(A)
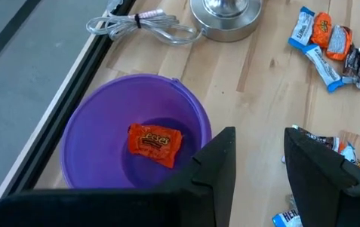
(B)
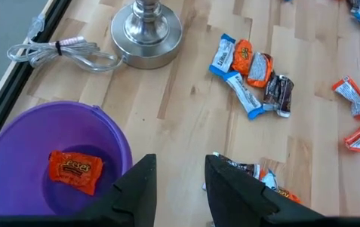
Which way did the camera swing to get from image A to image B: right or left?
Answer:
right
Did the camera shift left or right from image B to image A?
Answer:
left
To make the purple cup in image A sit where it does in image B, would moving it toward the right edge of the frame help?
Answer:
no
